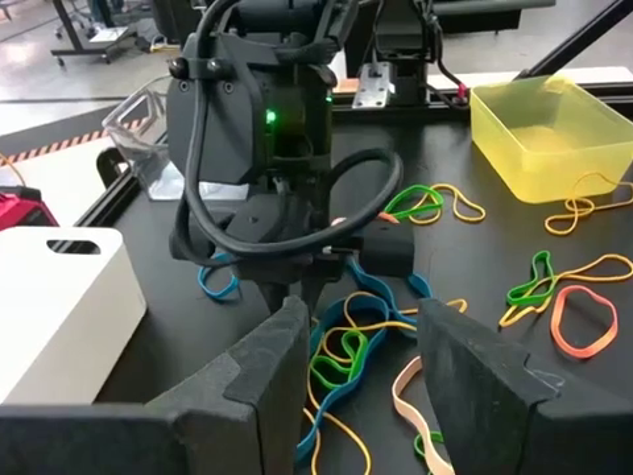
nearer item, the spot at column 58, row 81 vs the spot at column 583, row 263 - The spot at column 583, row 263.
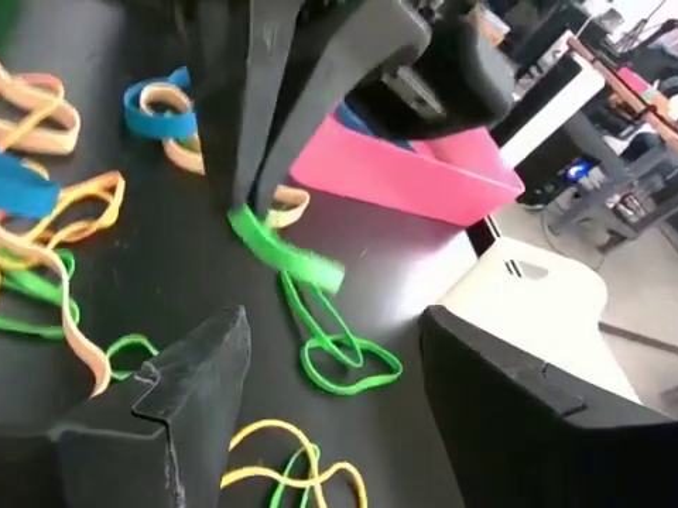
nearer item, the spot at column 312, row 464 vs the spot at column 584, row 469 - The spot at column 584, row 469.
